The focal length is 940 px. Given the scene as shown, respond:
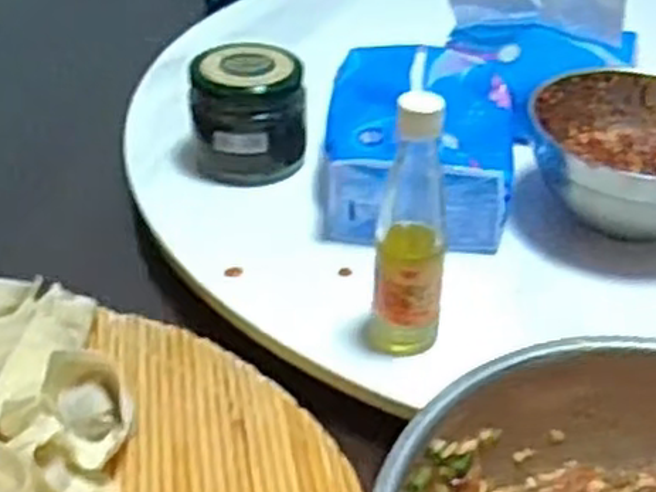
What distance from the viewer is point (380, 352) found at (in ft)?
1.602

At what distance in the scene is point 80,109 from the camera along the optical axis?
82.8 cm

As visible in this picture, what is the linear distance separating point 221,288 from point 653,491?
0.247 m

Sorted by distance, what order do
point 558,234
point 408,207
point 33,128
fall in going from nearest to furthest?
1. point 408,207
2. point 558,234
3. point 33,128

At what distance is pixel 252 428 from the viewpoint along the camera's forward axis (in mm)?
457

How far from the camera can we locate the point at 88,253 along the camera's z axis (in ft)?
2.694

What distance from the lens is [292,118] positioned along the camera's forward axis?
0.598m

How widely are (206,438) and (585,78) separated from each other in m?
0.329

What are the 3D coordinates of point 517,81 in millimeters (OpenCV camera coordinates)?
(126, -109, 612)

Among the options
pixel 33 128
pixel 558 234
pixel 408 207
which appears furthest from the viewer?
pixel 33 128

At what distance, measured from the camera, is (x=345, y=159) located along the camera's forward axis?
538mm

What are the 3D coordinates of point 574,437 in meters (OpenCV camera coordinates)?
(0.111, 0.086, 0.416)

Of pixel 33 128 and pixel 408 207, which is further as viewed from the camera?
pixel 33 128

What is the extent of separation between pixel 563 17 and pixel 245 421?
0.355 meters

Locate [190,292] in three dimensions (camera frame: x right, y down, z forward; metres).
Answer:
(-0.076, 0.026, 0.536)

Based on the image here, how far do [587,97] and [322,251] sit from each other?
0.203 meters

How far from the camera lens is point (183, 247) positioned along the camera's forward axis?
21.43 inches

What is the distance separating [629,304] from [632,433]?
0.506 ft

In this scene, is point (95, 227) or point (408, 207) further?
point (95, 227)

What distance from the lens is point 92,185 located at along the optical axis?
32.69 inches

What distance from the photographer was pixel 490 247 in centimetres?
54.0

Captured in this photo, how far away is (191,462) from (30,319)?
0.107 metres

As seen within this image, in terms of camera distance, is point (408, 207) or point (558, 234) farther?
point (558, 234)
